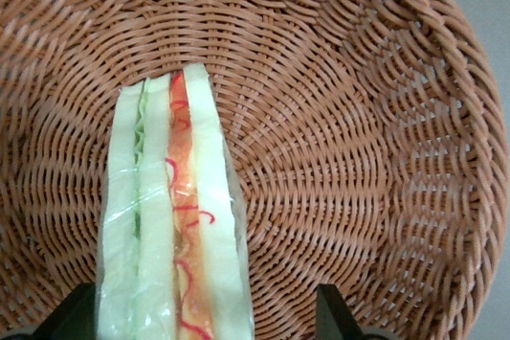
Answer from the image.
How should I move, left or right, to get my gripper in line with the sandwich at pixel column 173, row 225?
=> That's left.
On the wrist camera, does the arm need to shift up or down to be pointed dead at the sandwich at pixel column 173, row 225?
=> Go up.
